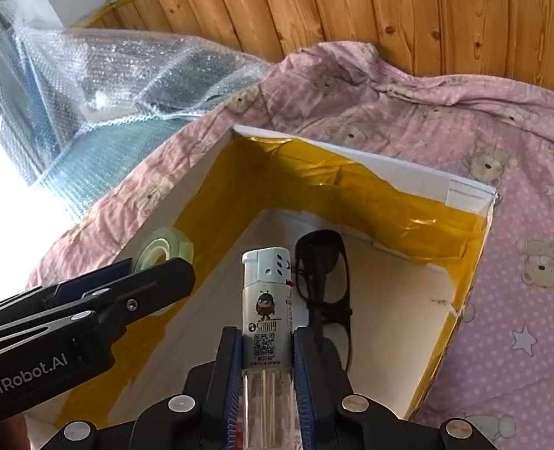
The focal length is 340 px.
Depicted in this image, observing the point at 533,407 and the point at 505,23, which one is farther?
the point at 505,23

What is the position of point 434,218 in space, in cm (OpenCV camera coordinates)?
(11.9, -0.6, 24.1)

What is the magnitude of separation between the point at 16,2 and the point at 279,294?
3.116 ft

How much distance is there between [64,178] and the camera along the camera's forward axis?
2.041 feet

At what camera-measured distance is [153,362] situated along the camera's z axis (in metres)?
0.291

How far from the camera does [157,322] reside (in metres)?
0.287

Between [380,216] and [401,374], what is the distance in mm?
131

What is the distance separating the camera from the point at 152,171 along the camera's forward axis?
0.439 metres

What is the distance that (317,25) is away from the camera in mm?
467

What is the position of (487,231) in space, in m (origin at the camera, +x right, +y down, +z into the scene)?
(0.121, 0.002, 0.171)

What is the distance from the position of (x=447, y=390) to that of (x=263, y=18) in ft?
1.897

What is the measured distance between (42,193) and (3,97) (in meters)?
0.328

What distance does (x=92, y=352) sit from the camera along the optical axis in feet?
0.286

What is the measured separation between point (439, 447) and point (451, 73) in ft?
1.555

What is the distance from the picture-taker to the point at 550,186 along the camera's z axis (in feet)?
0.974

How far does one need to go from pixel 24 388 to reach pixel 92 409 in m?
0.226

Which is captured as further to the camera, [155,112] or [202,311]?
[155,112]

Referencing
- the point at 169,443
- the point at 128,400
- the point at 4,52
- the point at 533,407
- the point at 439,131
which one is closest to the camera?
the point at 169,443

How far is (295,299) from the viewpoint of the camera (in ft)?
1.020

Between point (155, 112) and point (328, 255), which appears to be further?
point (155, 112)

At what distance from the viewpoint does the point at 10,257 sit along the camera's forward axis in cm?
51.9

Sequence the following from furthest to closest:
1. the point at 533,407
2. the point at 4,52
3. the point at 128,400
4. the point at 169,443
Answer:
the point at 4,52
the point at 128,400
the point at 533,407
the point at 169,443

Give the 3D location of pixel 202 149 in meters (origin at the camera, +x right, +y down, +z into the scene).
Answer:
(-0.099, -0.102, 0.447)
